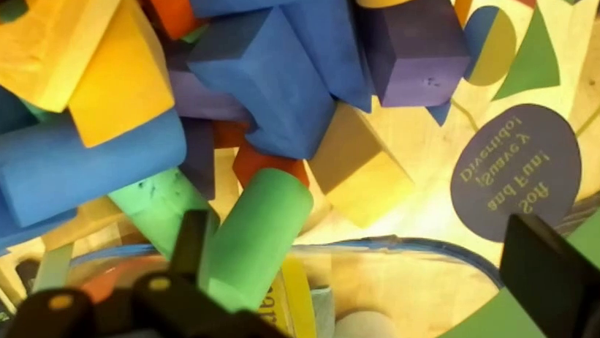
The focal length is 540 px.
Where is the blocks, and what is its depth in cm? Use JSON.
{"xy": [263, 78], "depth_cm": 24.8}
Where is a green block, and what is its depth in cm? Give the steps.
Position in the image: (263, 233)
Endpoints: (223, 222), (285, 256)
Size in pixels = √((285 − 223)² + (256 − 222)²) = 71 px
Real size ≈ 3.6 cm
Depth = focal length × real size ÷ size in pixels = 540 × 3.6 ÷ 71 = 27.4 cm
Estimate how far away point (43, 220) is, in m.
0.224
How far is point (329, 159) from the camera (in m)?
0.277
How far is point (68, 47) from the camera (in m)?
0.195
